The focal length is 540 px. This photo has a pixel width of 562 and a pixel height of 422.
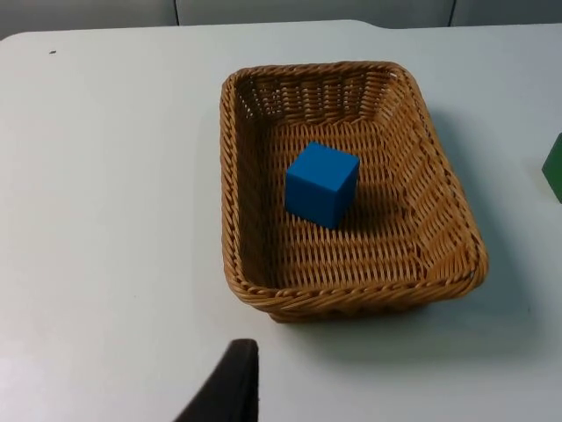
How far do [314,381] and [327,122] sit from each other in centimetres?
30.1

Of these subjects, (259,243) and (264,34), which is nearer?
(259,243)

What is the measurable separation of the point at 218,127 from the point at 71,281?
238 mm

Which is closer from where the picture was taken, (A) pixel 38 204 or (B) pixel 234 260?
(B) pixel 234 260

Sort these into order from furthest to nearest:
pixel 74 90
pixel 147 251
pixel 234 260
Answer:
1. pixel 74 90
2. pixel 147 251
3. pixel 234 260

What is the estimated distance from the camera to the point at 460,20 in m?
0.818

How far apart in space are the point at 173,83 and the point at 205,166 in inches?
6.20

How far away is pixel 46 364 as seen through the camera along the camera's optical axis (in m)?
0.427

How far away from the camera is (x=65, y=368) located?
16.70 inches

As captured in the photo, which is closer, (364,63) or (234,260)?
(234,260)

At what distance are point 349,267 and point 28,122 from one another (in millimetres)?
409

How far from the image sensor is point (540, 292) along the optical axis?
469 millimetres

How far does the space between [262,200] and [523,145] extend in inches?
11.68

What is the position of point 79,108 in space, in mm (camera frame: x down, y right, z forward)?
(-132, -241, 638)

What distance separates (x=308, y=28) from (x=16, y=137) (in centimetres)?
40.3

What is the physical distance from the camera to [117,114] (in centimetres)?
63.0

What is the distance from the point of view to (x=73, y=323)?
45.1 cm

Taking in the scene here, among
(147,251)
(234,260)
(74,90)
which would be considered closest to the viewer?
(234,260)

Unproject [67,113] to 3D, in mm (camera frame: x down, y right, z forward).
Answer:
(-124, -253, 632)

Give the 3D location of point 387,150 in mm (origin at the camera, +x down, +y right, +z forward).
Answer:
(-74, 110, 572)

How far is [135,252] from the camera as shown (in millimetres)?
498

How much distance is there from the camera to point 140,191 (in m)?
0.550

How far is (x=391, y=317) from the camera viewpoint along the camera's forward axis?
0.452 meters
